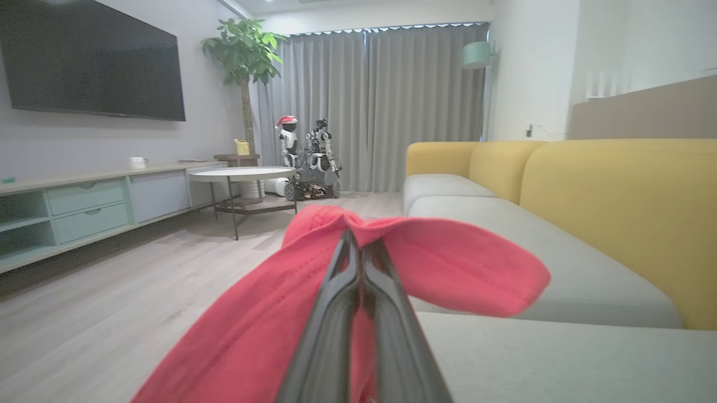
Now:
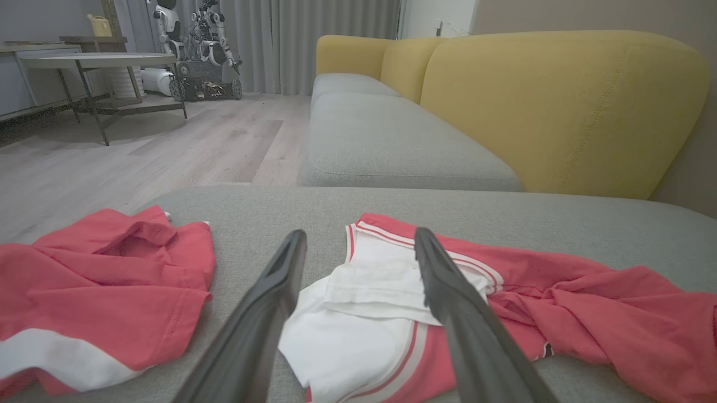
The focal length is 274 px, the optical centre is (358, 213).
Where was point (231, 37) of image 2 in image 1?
[335, 148]
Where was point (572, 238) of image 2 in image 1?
out of view
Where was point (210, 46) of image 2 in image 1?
[319, 157]
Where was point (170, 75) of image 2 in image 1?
[286, 180]
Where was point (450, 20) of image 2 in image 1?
[541, 123]
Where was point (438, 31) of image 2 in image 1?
[528, 132]
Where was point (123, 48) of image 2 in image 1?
[255, 162]
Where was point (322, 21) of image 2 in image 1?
[411, 128]
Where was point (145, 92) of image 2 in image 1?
[265, 193]
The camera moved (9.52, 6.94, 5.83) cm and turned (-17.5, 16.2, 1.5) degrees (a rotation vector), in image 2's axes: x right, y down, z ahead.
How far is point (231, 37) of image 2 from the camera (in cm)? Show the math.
Match in image 1: (335, 148)
Lens distortion: small
Corrected for the turn = (335, 148) rotated by (17.5, -16.2, -1.5) degrees = (239, 42)
Shift in x = 239 − 231 = 8 px, too small to triangulate
Estimated depth ≈ 312.4 cm
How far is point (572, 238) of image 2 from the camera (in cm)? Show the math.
Match in image 1: out of view, so can't triangulate
Estimated depth ≈ 35.0 cm
